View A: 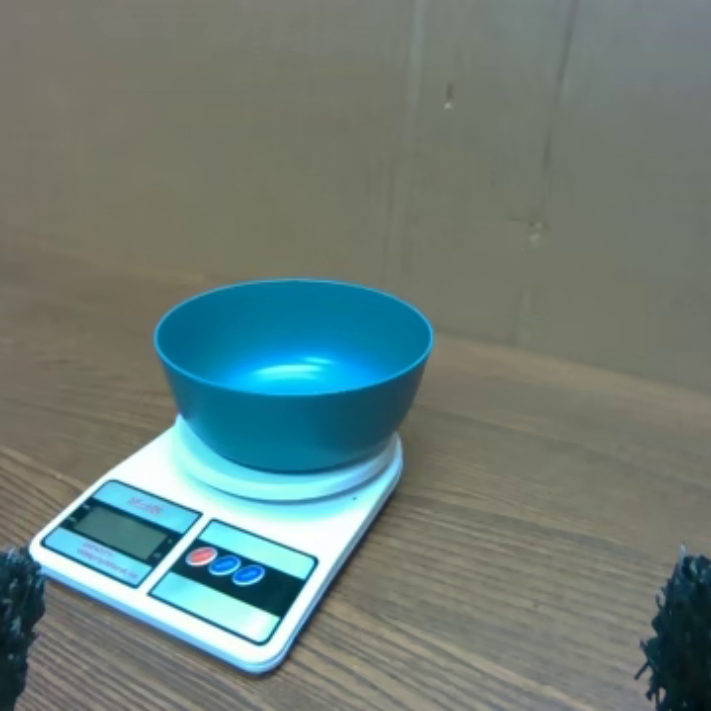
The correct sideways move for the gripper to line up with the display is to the left.
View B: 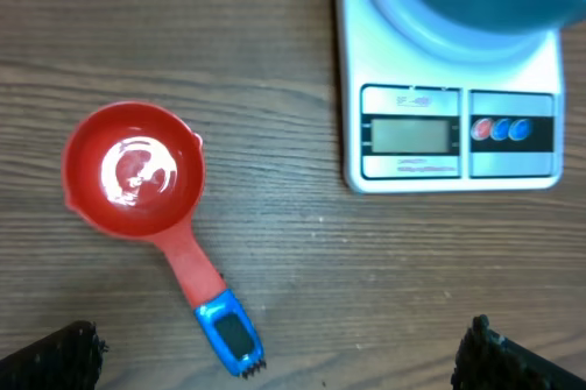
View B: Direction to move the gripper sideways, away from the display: left.
